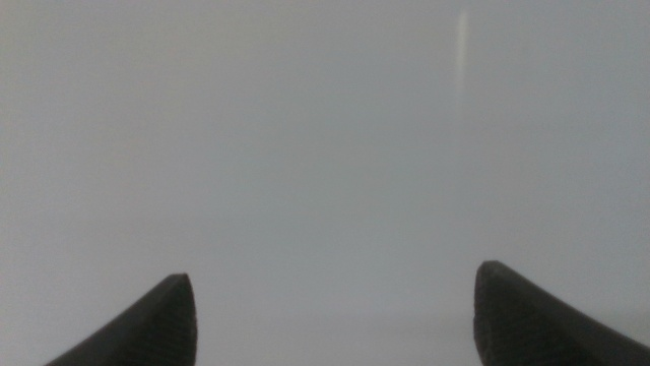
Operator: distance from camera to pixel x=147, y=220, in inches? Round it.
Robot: Depth: 15 inches.
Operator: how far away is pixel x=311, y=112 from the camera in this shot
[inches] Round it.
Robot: Close to 14 inches.
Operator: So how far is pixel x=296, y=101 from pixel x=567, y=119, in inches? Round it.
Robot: I'd say 8 inches.
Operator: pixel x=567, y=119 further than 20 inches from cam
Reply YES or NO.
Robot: NO.
